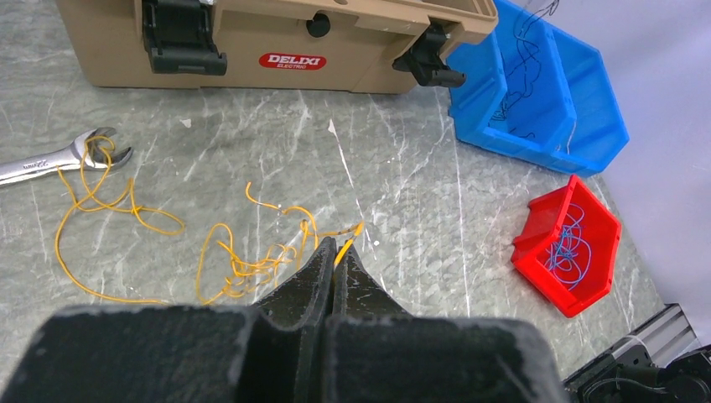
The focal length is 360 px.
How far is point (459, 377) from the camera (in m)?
0.031
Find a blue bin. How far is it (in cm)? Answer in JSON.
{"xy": [534, 111], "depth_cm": 61.4}
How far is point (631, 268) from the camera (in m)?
0.691
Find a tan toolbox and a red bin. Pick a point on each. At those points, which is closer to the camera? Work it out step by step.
Tan toolbox: pixel (351, 45), depth ≈ 40.4 cm
Red bin: pixel (542, 235), depth ≈ 51.1 cm
Depths: 40.4 < 51.1
Closer: tan toolbox
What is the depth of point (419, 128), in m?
0.559
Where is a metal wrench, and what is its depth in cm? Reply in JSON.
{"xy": [33, 167], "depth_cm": 31.6}
